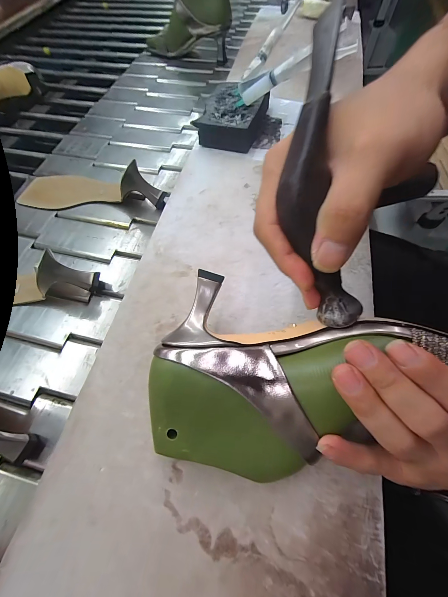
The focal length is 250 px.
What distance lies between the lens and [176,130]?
0.50 meters

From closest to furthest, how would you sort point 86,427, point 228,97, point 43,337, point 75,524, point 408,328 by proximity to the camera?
point 408,328, point 75,524, point 86,427, point 43,337, point 228,97

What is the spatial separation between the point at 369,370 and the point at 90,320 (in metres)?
0.30

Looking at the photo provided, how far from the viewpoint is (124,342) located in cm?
23.4

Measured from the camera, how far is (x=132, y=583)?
0.16 meters

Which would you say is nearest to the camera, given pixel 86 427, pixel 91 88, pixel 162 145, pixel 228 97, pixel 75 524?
pixel 75 524

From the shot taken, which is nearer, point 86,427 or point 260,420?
point 260,420

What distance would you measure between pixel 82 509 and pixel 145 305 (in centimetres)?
16.4

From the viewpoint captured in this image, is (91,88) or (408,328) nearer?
(408,328)

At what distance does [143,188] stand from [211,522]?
391 mm

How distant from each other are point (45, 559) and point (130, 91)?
2.551ft

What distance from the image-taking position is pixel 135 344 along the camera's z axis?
0.23 metres

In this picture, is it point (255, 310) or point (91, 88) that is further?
point (91, 88)

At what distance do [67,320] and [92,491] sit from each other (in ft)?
0.63

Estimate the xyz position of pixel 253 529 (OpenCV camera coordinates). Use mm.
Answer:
(20, 159, 170)

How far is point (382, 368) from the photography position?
0.14 meters

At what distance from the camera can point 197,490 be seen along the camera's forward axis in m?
0.18

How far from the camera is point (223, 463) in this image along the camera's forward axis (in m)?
0.16

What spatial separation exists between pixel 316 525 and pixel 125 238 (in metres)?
0.37

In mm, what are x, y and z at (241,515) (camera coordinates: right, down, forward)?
(13, 153, 174)

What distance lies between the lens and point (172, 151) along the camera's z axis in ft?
1.50

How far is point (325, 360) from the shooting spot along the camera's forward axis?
16.7cm

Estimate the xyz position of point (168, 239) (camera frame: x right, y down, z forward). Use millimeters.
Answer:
(-65, -69, 286)
